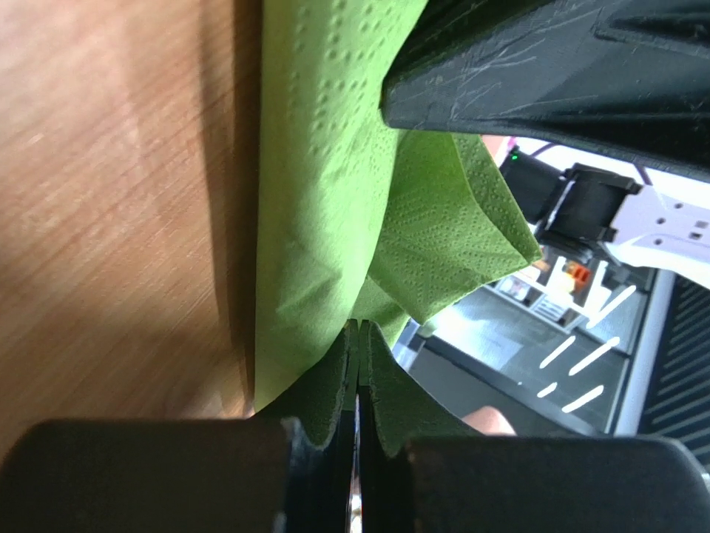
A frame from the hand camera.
What depth does the camera see pixel <645, 46> at?
72 mm
Of pixel <401, 212> and pixel <428, 425>, which is a longer way from the camera?
Pixel <401, 212>
From the camera's point of view, is pixel <639, 120> more than 70 mm away? (Y/N)
Y
How far apart, point to point, are pixel <401, 212> and pixel <319, 382>?
44 mm
Not the pixel distance, the real one: how far is pixel <509, 123> from pixel <428, 425>?
55 mm
Please report the distance between the lens and pixel <319, 382>.
93 mm
Which object has the greater depth, pixel <509, 123> or pixel <467, 167>?
Pixel <467, 167>
Give an estimate of the distance between pixel <645, 46> and pixel <639, 120>.
19 mm
